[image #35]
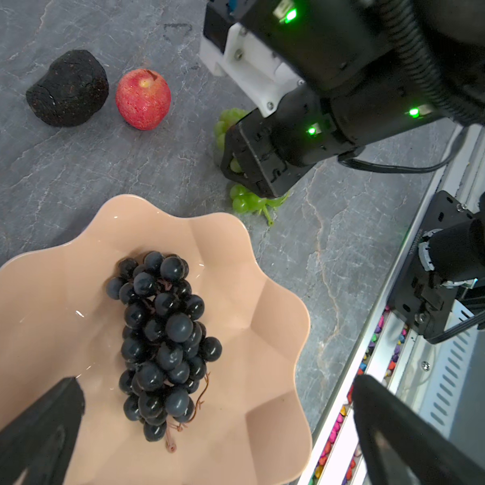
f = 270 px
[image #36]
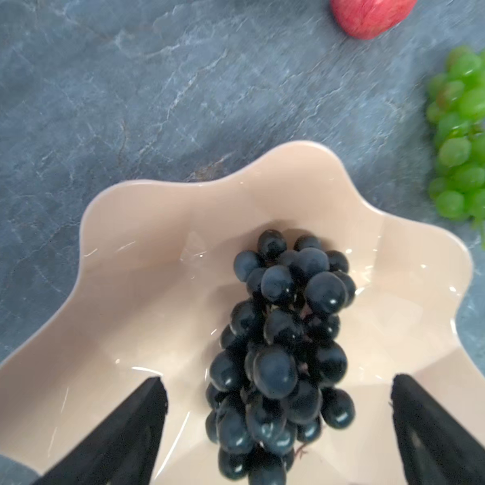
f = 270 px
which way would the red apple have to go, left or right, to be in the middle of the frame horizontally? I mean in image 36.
left
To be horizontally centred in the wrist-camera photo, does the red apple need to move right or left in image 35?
right
